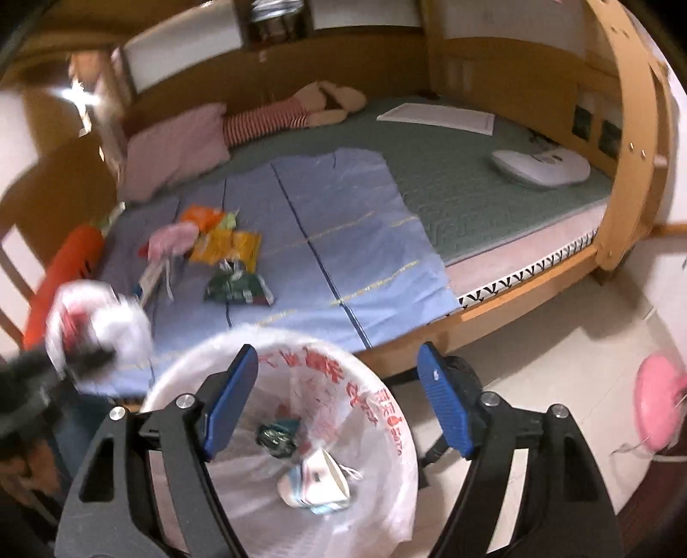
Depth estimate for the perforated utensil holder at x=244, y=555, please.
I can't see the perforated utensil holder here.
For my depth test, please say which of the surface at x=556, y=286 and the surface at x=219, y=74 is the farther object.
The surface at x=219, y=74
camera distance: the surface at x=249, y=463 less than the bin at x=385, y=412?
No
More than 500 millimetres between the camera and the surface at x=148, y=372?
No
